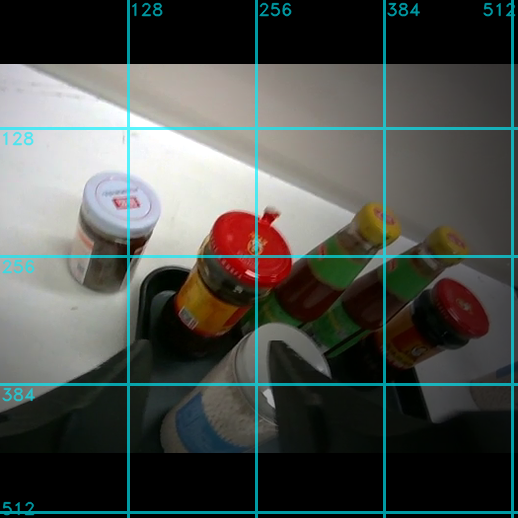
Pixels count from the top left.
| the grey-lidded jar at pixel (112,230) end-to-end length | 0.11 m |
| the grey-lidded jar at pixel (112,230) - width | 0.06 m |
